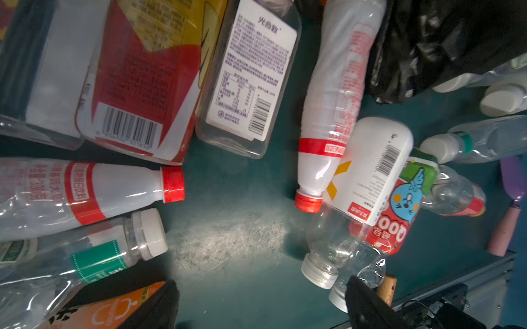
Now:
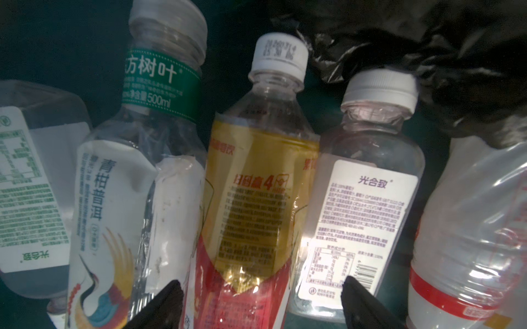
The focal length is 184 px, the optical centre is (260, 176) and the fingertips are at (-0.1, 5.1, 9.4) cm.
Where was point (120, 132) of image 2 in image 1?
out of view
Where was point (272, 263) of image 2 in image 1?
[183, 32]
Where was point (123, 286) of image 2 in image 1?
out of view
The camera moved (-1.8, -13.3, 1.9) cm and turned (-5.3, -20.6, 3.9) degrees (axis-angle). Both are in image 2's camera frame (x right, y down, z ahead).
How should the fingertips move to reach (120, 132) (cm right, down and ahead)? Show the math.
Match in image 1: out of view, so can't triangulate
Depth by eye ≈ 9.7 cm
Right of the camera = (x - centre x) · depth / focal length = (120 - 260) · 9.7 / 184 = -7.4 cm
Down from the camera = (y - centre y) · depth / focal length = (132 - 176) · 9.7 / 184 = -2.3 cm
Offset = (right, down, depth) - fingertips = (-7.4, -2.3, 9.7) - (-0.1, 5.1, 9.4) = (-7.3, -7.4, 0.3) cm
Between the fingers? no
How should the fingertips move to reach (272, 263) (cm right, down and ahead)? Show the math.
Match in image 1: (183, 32)
Lens distortion: small
Without the rotation = (183, 32) rotated by (5.3, 20.6, -3.9) degrees = (241, 21)
Parallax in y = 21 - 263 = -242 px
Pixels from centre = 21 - 176 = -155 px
Depth = (focal length · move down - pixels from centre · move ahead) / parallax = (184 · (-13.3) - (-155) · 1.9) / (-242) = (-2447.2 - (-294.5)) / (-242) = -2152.7 / (-242) = 8.9 cm
Right of the camera ≈ 0.6 cm
Down from the camera ≈ 3.9 cm
Offset = (right, down, depth) - fingertips = (0.6, 3.9, 8.9) - (-0.1, 5.1, 9.4) = (0.7, -1.2, -0.5) cm
Between the fingers? maybe
